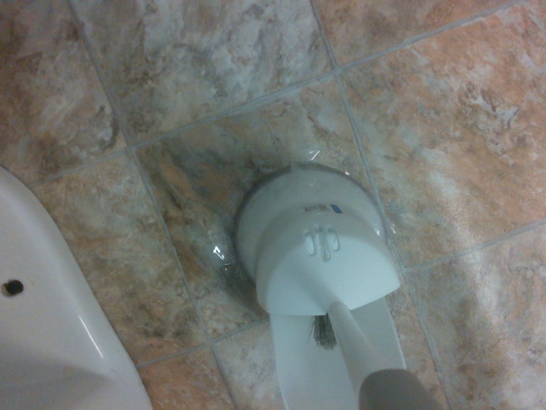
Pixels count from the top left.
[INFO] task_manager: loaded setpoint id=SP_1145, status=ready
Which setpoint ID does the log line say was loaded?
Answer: The loaded setpoint ID is SP_1145.
Tell me the distance from the viewpoint to the tiled floor near (x=444, y=111).
Answer: 45.7 cm
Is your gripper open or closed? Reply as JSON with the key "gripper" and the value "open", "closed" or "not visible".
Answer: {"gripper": "not visible"}
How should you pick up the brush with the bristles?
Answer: By its handle, keeping off the bristles.
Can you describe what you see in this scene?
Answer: You are looking down at a tiled floor with mottled brown, grey and orange tones. A white brush with a long handle and its rounded holder stand near the middle, and part of a glossy white fixture with a small dark hole is at the left edge.
